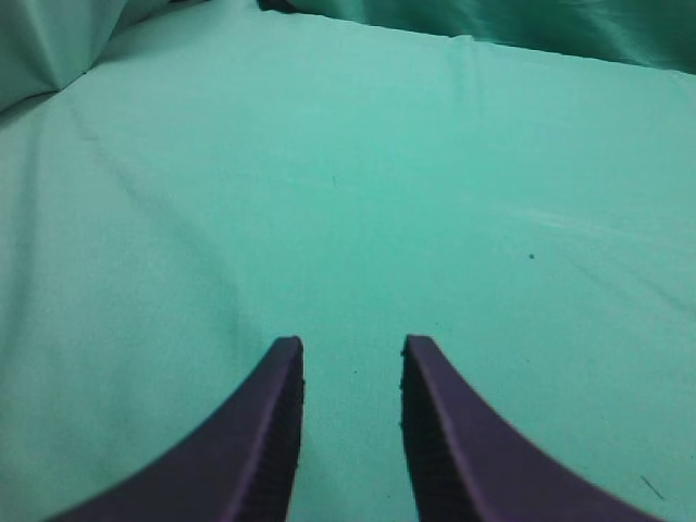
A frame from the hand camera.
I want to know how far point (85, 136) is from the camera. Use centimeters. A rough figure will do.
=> About 41 centimeters
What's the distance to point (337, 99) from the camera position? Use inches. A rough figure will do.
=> About 19 inches
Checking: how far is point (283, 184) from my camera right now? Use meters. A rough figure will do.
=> About 0.39 meters
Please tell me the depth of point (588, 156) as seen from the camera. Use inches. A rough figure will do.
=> About 18 inches
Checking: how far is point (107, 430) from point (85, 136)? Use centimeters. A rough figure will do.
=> About 25 centimeters
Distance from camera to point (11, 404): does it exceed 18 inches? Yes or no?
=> No
